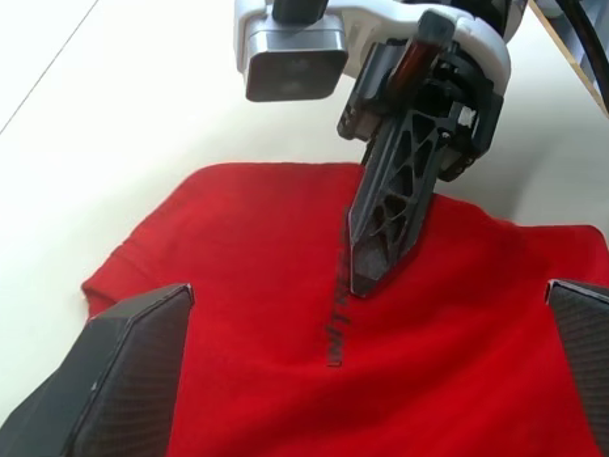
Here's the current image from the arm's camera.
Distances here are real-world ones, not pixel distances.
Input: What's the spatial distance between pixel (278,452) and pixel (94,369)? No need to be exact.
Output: 14 cm
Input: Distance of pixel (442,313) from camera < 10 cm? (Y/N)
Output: N
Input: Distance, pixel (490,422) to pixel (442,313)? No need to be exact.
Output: 5 cm
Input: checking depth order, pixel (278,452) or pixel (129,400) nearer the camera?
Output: Pixel (129,400)
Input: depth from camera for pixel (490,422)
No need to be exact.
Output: 18 cm
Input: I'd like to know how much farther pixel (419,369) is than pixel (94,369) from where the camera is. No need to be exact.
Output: 13 cm
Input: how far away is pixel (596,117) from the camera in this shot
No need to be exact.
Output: 32 cm
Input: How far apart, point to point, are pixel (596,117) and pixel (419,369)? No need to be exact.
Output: 23 cm
